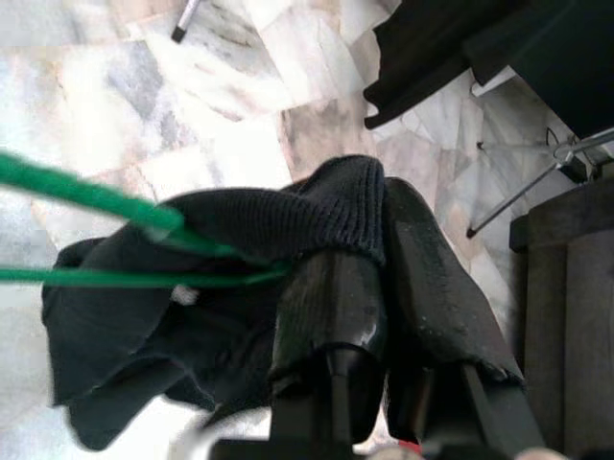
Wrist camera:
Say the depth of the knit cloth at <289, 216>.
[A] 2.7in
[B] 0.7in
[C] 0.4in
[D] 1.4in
A
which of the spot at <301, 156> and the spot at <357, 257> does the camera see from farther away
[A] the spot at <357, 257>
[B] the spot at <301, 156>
B
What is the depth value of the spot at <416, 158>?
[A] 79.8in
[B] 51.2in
B
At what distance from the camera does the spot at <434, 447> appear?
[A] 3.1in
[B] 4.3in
A
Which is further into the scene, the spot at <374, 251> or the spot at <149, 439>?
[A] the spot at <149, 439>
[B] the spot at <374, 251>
A
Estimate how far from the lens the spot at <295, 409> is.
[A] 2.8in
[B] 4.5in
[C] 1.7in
A
